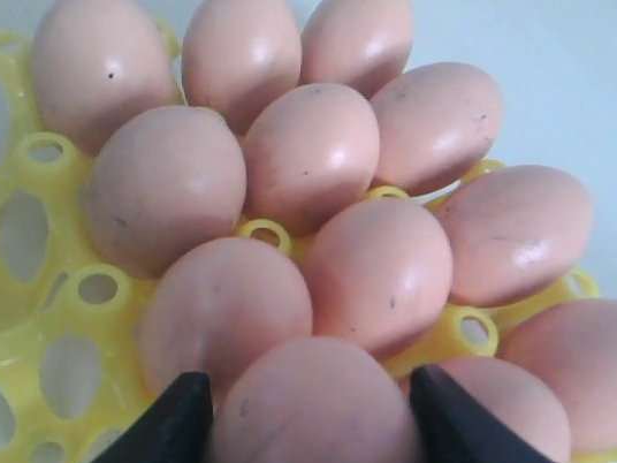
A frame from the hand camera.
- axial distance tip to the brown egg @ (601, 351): 3.4 centimetres
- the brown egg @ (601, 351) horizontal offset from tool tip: right 8.0 centimetres
